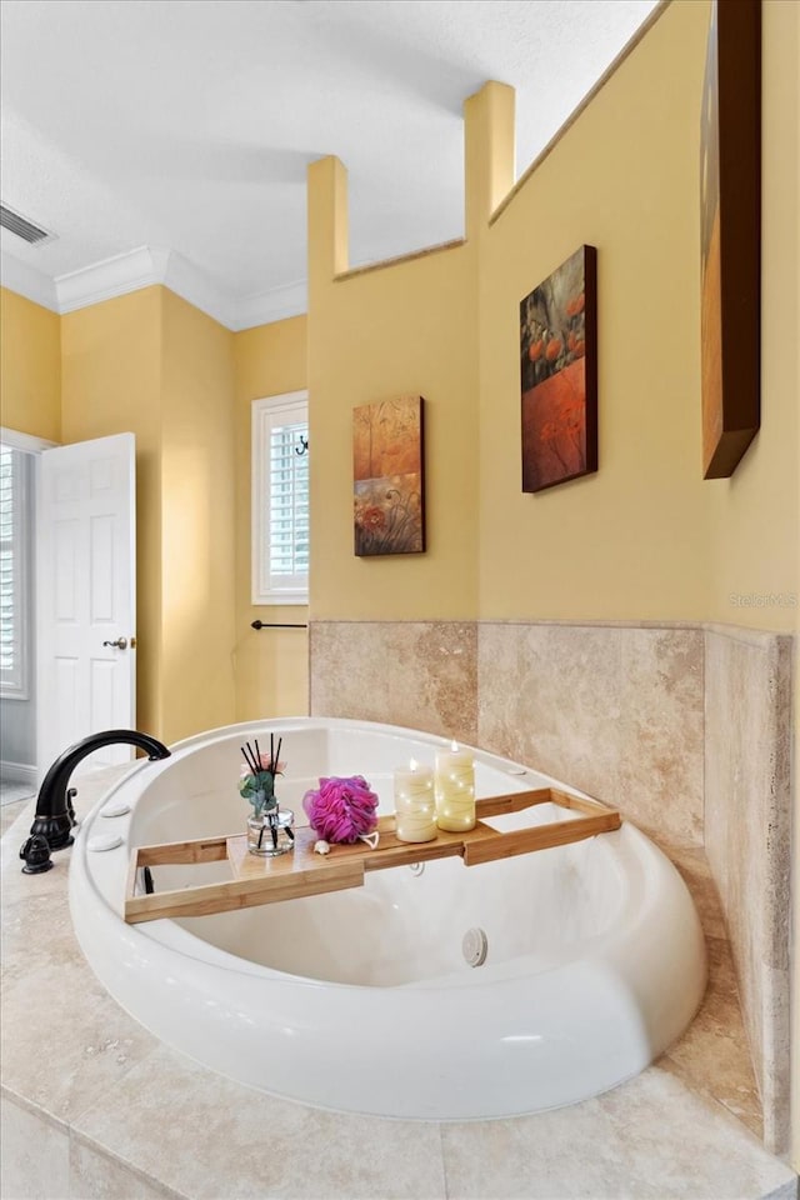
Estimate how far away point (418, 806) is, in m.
1.020
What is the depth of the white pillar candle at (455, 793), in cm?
109.1
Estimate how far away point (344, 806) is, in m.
1.016
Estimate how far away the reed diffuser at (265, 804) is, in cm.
106.2
